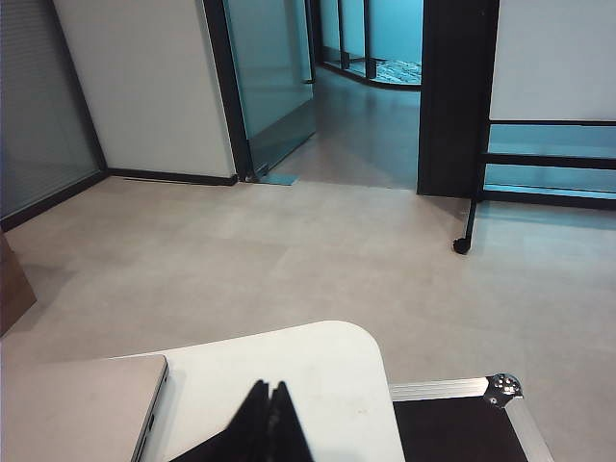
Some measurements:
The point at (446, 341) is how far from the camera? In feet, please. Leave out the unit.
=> 4.4
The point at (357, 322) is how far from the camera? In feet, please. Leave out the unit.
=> 4.8
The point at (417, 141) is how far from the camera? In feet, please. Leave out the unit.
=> 9.8
